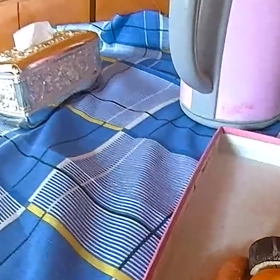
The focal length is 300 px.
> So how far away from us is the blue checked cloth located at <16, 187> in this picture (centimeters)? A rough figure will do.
29 centimeters
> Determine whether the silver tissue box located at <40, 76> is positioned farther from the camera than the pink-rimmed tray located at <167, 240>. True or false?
true
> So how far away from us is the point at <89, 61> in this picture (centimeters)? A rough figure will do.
46 centimeters
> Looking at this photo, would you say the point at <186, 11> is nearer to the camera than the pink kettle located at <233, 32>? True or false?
true
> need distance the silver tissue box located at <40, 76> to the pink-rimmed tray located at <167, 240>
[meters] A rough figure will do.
0.30 meters
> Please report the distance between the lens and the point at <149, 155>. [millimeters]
310 millimeters
